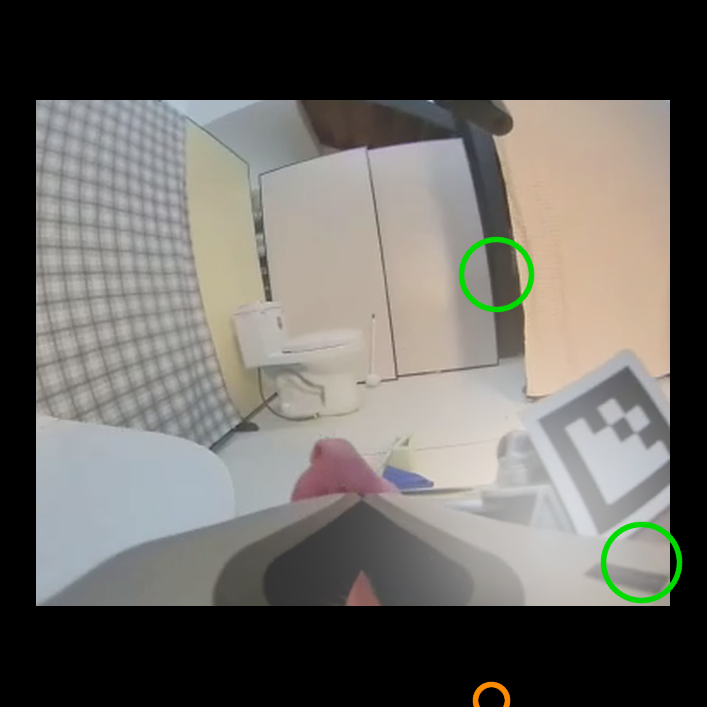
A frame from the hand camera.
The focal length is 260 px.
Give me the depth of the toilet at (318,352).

1.23 m.

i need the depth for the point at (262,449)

1.07 m.

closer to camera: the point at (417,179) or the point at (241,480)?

The point at (241,480).

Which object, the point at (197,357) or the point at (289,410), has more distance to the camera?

The point at (289,410).

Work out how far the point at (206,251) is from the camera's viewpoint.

1.19 m.

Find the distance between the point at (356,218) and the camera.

1.69 m.

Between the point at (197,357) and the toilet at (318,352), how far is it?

0.56 m.

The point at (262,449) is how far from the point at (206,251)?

1.03 m.

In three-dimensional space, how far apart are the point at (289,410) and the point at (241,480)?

0.56 m.

